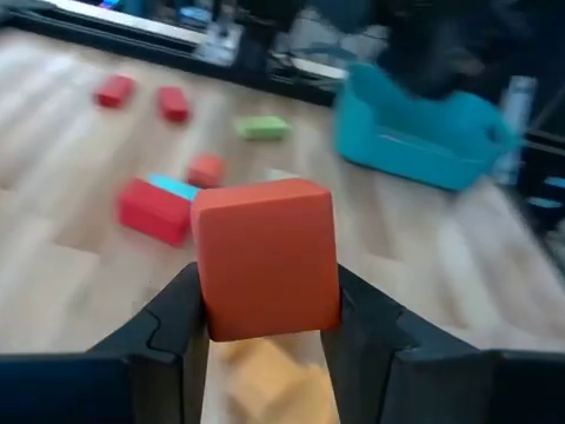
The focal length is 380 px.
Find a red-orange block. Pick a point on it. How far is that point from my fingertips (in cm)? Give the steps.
Where the fingertips would meet: at (263, 282), depth ≈ 11.0 cm
Red-orange block: at (267, 262), depth ≈ 8.0 cm
Forward = object depth - fingertip depth = 8.0 - 11.0 = -3.0 cm
Right of the fingertips ≈ -0.2 cm
Down from the fingertips ≈ -0.9 cm
Straight-line distance = √(forward² + right² + down²) = √((-3.0)² + (-0.2)² + (-0.9)²) = 3.1 cm
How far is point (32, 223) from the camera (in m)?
0.305
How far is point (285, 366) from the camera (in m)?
0.226
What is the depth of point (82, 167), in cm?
36.6
